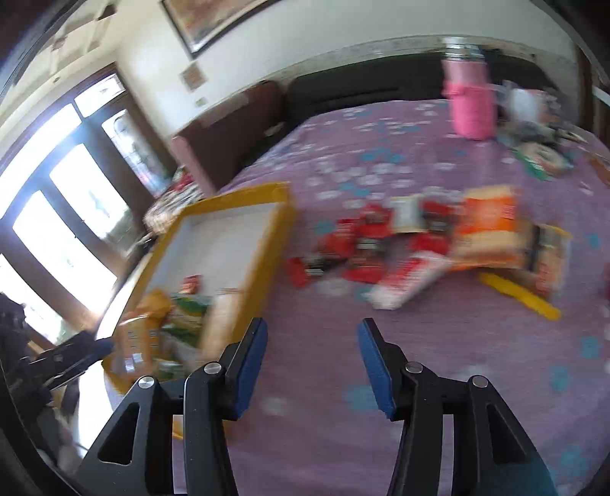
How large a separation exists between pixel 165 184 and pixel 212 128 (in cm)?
214.0

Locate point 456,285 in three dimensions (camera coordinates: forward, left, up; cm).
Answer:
(17.4, -12.4, -2.0)

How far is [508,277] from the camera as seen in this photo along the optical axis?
0.146m

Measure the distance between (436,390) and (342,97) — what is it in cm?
158.7

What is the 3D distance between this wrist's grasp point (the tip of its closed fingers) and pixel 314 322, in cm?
7.8

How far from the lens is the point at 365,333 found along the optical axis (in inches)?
4.03

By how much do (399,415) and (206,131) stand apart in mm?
1463

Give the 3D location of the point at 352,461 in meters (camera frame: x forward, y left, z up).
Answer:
(0.118, -0.028, -0.137)

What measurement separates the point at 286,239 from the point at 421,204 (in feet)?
0.521

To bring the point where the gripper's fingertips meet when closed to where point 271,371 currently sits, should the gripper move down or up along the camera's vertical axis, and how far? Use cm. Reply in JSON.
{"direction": "down", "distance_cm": 5.8}

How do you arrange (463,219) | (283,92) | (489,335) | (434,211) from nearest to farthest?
(489,335) → (463,219) → (434,211) → (283,92)

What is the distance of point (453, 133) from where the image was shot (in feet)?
1.075

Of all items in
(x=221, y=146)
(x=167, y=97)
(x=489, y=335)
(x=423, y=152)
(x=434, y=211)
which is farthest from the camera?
(x=167, y=97)

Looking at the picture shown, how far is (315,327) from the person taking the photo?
0.661 feet

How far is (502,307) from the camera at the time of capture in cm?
14.3

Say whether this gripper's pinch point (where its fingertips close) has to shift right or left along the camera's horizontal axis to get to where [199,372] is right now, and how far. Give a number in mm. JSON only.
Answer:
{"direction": "left", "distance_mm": 42}

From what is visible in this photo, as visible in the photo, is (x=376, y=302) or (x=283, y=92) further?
(x=283, y=92)

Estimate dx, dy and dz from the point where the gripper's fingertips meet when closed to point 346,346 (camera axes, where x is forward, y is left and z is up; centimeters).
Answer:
(5.1, -2.7, -3.1)

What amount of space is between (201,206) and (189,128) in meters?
1.055

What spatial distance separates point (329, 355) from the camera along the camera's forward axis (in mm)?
181

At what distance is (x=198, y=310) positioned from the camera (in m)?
0.241

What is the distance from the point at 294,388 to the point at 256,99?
1.736 metres

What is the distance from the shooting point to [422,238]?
8.17 inches

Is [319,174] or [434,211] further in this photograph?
[319,174]

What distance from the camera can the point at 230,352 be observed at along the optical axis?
87 mm

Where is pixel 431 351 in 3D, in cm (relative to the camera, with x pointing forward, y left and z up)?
(15.1, -9.0, -6.6)
